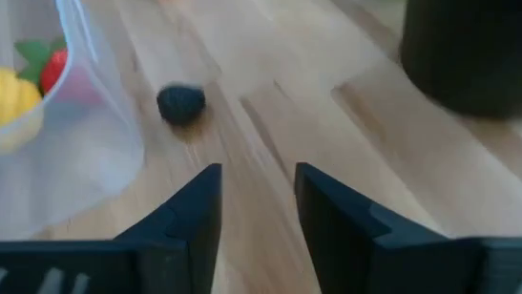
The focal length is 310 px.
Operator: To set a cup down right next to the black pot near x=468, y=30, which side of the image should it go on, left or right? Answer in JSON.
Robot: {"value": "right"}
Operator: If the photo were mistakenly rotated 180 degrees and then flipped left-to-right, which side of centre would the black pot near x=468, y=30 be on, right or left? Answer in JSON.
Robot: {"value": "right"}
